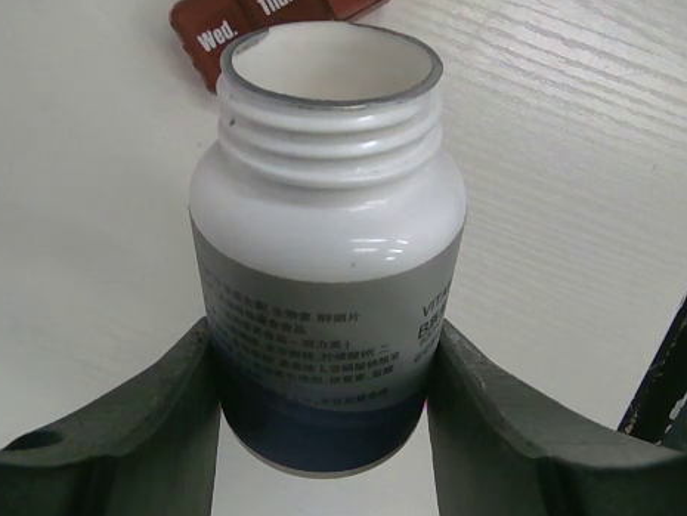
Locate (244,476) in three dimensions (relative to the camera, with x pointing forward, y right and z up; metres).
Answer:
(0.282, -0.049, -0.107)

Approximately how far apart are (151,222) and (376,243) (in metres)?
0.199

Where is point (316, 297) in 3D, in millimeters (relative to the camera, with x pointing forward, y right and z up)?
(93, -4, -6)

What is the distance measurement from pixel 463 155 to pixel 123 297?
0.558ft

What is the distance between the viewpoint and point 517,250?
0.262 meters

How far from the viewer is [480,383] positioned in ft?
0.326

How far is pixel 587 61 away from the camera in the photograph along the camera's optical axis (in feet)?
0.820

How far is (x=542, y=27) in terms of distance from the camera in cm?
24.8

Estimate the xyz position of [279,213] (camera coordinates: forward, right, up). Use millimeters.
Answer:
(90, -10, 7)

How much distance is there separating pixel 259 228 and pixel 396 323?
0.029 meters

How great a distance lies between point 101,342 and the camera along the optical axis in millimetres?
274

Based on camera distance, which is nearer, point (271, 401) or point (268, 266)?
point (268, 266)

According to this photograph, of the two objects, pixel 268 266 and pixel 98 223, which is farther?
pixel 98 223

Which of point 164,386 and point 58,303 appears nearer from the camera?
point 164,386

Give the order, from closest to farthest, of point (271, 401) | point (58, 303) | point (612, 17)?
point (271, 401) < point (612, 17) < point (58, 303)

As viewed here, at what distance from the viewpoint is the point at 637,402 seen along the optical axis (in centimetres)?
27.2

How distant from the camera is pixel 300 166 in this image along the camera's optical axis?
8.7 cm

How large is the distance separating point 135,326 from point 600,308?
0.713 ft

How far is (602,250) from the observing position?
0.262 m

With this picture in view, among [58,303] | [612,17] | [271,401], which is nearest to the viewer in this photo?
[271,401]

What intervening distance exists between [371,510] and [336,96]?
9.18 inches

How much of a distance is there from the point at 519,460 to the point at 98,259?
0.791 feet

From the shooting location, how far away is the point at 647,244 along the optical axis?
0.261 m
